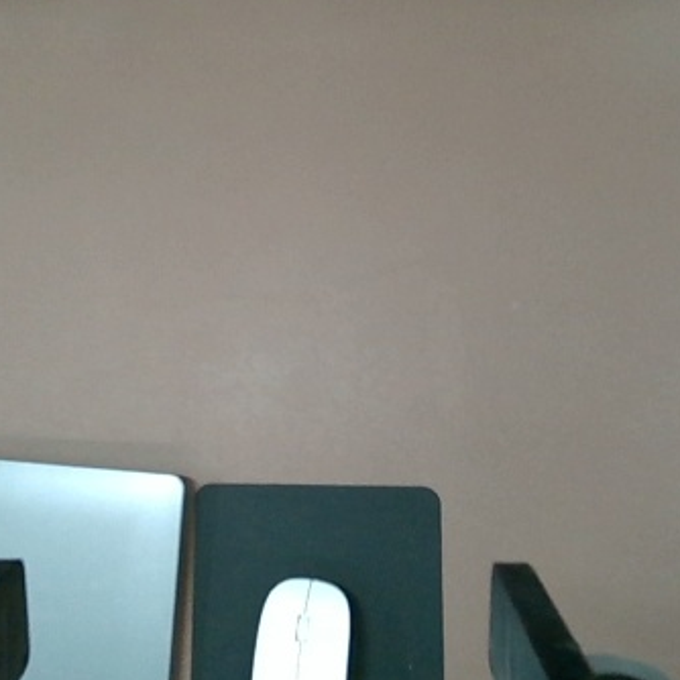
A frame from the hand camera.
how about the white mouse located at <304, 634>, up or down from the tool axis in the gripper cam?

Down.

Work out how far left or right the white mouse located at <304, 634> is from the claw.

8 mm right.

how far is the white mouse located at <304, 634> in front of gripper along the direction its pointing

295 mm.

